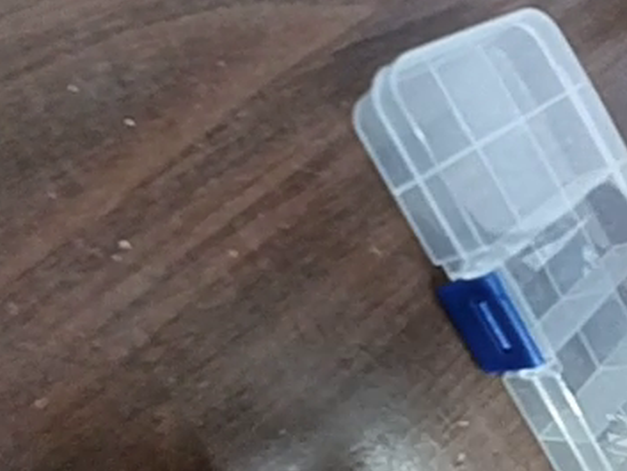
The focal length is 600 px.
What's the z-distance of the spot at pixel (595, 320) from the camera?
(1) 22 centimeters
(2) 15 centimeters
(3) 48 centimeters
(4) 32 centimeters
2
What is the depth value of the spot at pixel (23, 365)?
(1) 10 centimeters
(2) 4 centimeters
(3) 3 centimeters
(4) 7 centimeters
1
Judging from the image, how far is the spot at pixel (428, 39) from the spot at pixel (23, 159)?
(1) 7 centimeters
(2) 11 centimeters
2
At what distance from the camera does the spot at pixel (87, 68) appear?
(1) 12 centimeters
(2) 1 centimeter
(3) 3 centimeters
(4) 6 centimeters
1
